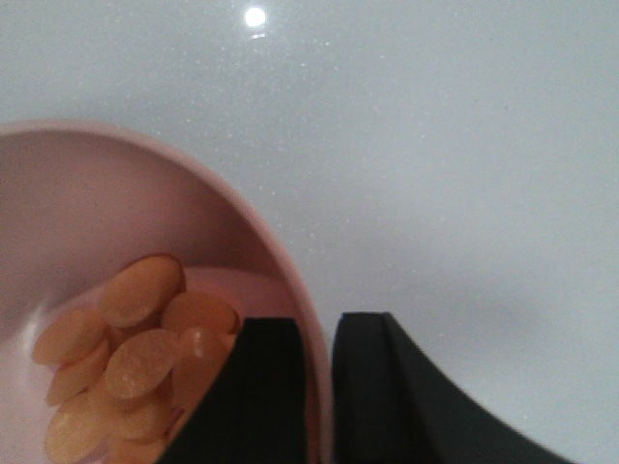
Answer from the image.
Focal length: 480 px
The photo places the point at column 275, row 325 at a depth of 4 inches.
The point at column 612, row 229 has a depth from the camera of 6 inches.
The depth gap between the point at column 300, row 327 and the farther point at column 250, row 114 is 3 inches.
